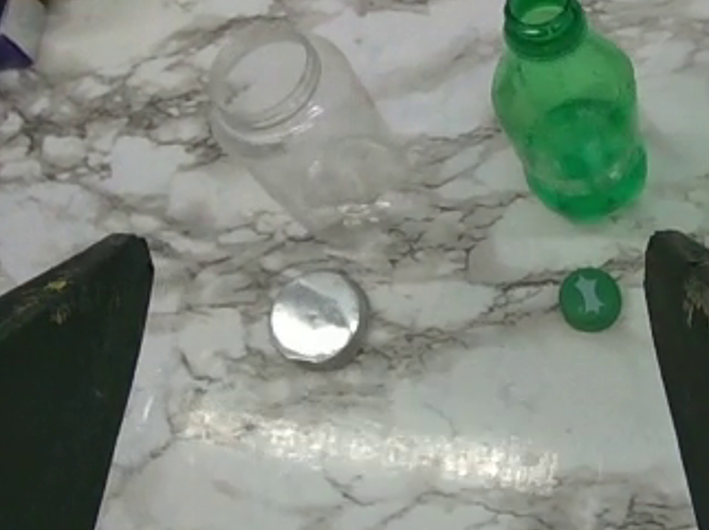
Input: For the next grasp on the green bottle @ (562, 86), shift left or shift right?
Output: Right.
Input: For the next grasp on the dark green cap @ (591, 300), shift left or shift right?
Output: Right.
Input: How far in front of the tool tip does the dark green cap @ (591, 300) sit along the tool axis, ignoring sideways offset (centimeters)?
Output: 12.6 cm.
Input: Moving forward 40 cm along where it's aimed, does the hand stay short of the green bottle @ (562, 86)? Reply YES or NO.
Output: NO.
